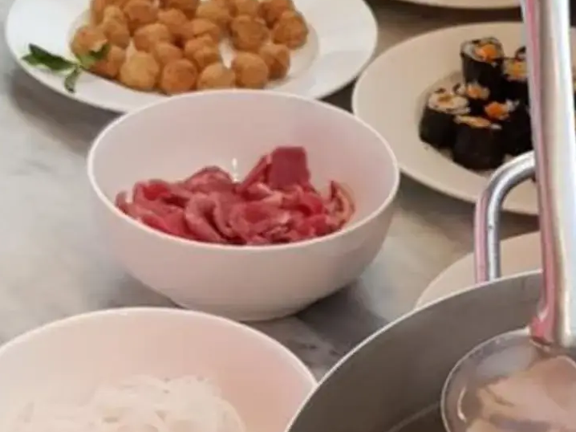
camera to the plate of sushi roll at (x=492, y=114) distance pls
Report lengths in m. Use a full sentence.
Relative to the camera, the plate of sushi roll at (x=492, y=114) sits at a depth of 1.250 metres.
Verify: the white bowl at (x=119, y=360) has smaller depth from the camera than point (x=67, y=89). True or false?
true
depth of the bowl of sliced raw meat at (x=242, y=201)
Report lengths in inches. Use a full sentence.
The bowl of sliced raw meat at (x=242, y=201) is at a depth of 45.5 inches.
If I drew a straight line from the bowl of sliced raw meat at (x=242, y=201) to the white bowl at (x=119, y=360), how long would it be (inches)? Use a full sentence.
The Euclidean distance from the bowl of sliced raw meat at (x=242, y=201) to the white bowl at (x=119, y=360) measures 5.4 inches.
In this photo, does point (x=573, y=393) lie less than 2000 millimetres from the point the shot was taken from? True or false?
true
